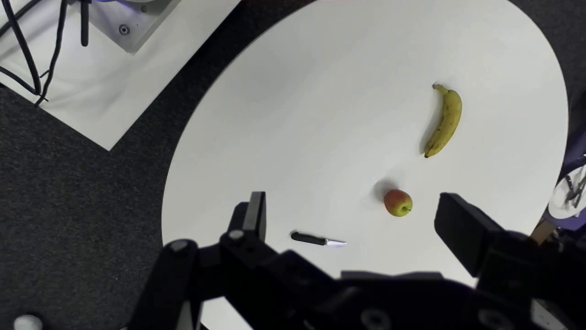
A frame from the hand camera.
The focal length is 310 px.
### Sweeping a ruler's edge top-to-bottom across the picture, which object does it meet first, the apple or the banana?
the banana

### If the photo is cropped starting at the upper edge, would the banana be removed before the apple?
yes

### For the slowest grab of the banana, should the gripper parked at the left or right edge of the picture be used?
left

